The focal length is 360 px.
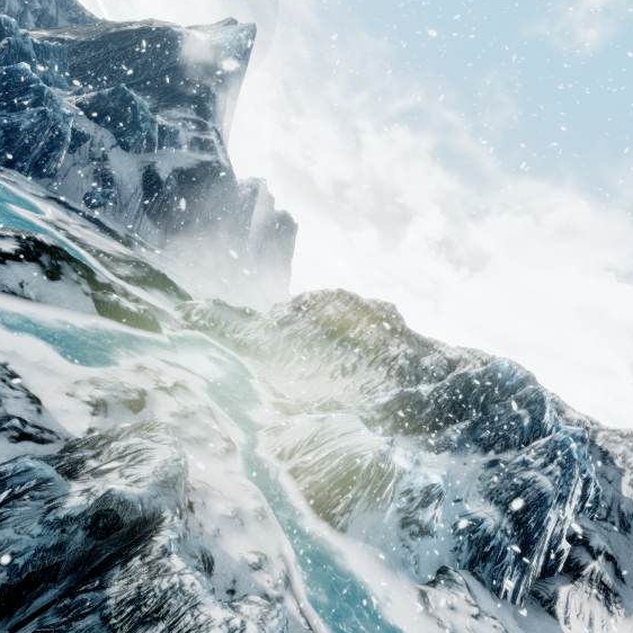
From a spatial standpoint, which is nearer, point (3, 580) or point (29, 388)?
point (3, 580)

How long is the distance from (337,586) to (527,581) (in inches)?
200

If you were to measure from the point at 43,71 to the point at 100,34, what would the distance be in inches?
423

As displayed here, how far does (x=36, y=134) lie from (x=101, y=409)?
87.7ft

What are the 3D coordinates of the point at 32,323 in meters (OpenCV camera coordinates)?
(-5.18, 0.15, 6.62)

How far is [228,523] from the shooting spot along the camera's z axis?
167 inches

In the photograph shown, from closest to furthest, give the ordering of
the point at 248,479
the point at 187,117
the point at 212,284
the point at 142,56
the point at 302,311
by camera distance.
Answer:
1. the point at 248,479
2. the point at 302,311
3. the point at 212,284
4. the point at 187,117
5. the point at 142,56

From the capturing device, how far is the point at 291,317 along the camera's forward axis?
16036 millimetres

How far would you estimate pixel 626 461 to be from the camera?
11.7m

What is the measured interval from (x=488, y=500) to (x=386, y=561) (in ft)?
13.6

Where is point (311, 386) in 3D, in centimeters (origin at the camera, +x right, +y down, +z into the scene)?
(-18, 265, 1334)

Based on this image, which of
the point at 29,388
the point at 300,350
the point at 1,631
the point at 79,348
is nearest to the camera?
the point at 1,631

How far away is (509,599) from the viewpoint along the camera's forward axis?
6947 mm

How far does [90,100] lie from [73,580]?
37893 mm

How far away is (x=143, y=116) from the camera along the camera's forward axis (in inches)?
1290

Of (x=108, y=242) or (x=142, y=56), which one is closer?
(x=108, y=242)

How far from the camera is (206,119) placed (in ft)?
145

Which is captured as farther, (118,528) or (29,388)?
(29,388)

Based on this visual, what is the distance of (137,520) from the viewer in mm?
2397

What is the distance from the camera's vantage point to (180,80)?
46.6 meters

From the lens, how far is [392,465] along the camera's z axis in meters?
6.84

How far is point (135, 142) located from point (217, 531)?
1405 inches

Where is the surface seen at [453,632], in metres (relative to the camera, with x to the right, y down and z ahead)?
(1.95, 4.50, 4.94)
